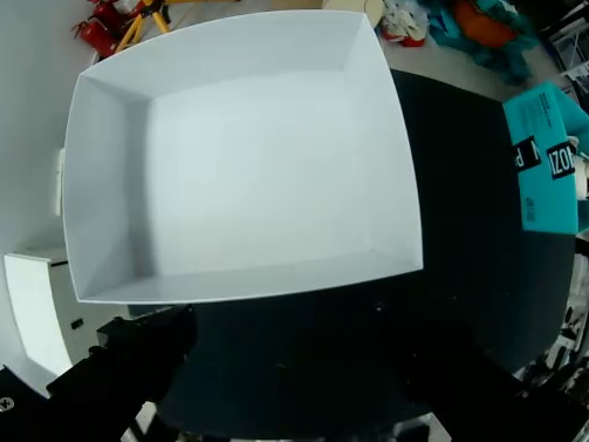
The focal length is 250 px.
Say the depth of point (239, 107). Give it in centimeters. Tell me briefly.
33.7 cm from the camera.
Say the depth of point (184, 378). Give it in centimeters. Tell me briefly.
33.8 cm from the camera.
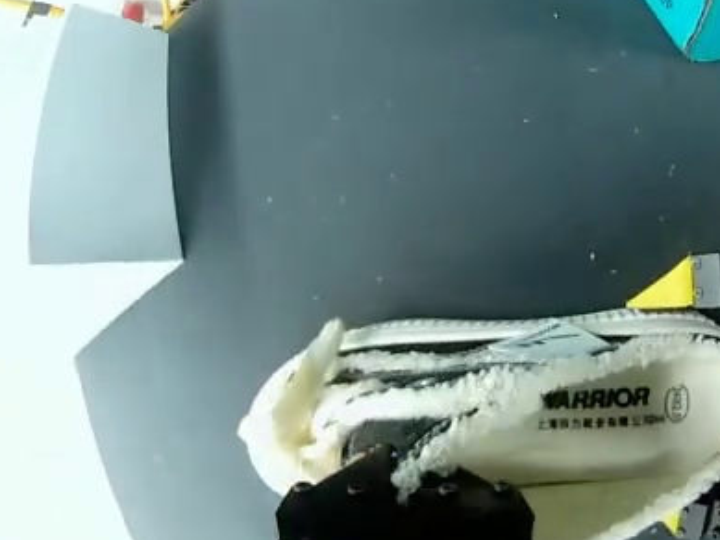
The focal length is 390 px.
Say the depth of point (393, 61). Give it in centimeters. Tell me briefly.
21.2 cm from the camera.
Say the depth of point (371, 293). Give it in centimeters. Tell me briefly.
21.7 cm from the camera.
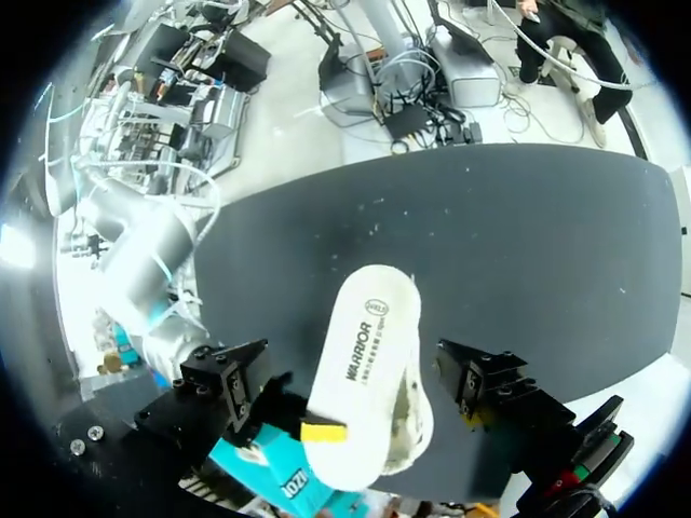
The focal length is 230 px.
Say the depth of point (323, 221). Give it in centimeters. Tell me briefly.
34.1 cm from the camera.
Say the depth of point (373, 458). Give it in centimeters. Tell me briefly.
15.3 cm from the camera.
